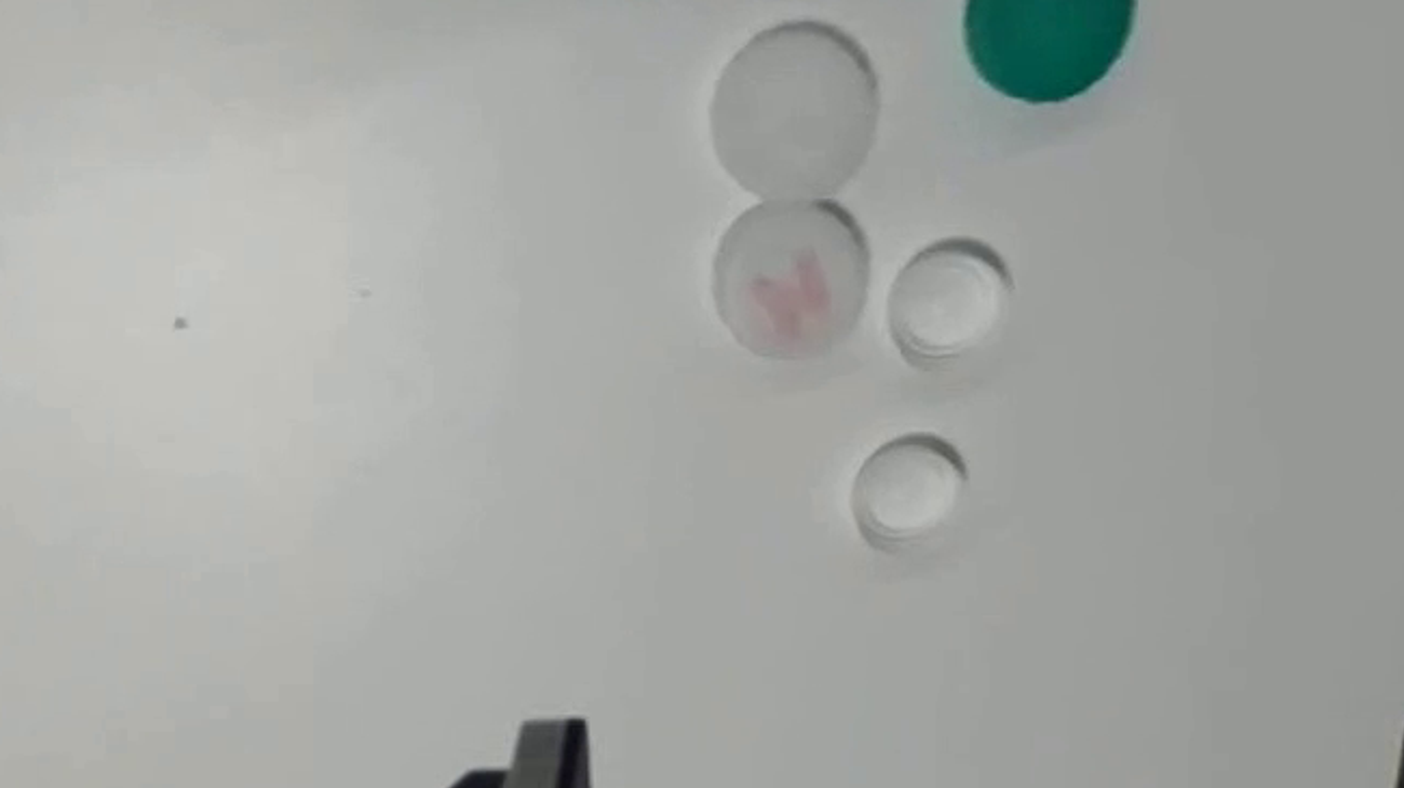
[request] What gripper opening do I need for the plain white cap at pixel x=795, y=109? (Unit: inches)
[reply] 1.6 inches
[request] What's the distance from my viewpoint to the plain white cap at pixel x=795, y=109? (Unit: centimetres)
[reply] 36.0 centimetres
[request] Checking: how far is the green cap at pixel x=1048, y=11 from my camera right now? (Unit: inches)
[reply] 13.9 inches
